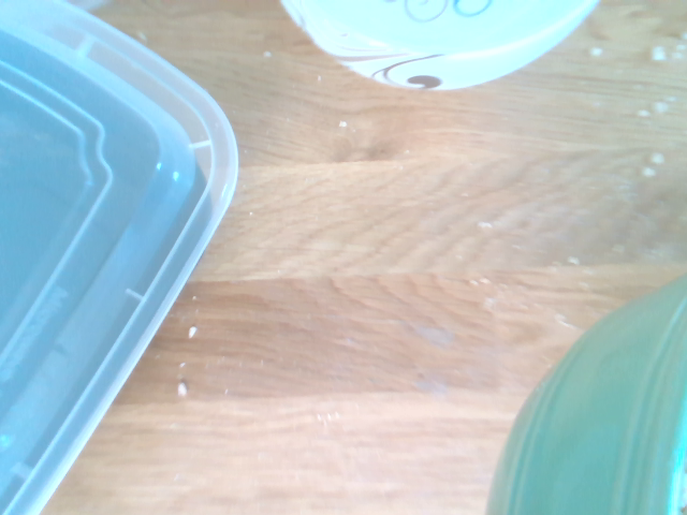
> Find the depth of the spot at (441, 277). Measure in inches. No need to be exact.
Roughly 11 inches.
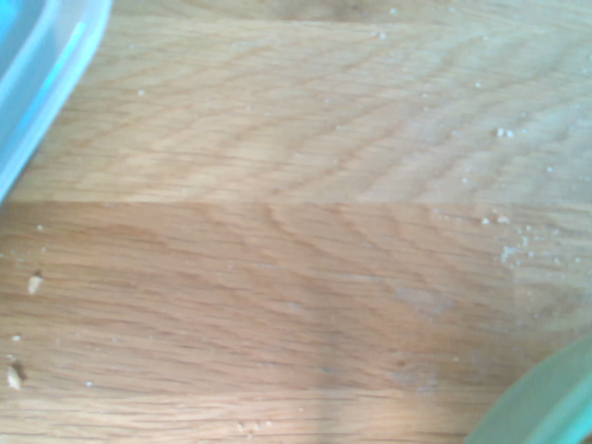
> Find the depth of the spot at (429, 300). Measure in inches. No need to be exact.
Roughly 6 inches.
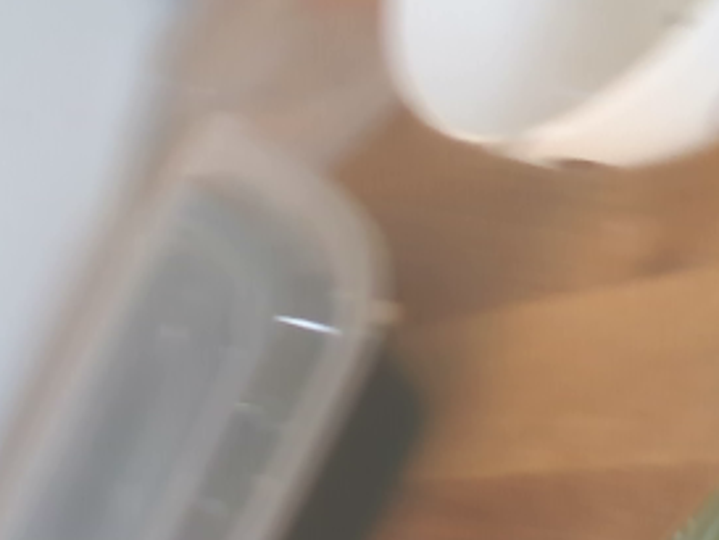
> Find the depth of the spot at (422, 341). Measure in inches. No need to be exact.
Roughly 20 inches.
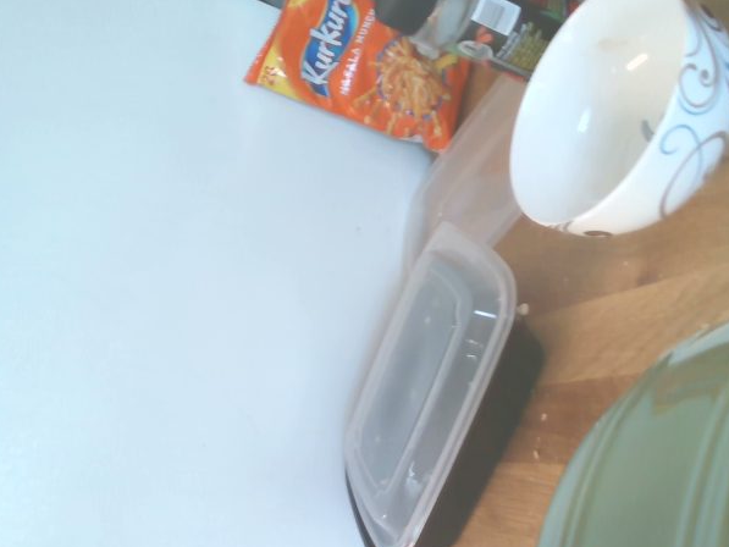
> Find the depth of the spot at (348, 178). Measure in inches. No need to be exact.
Roughly 29 inches.
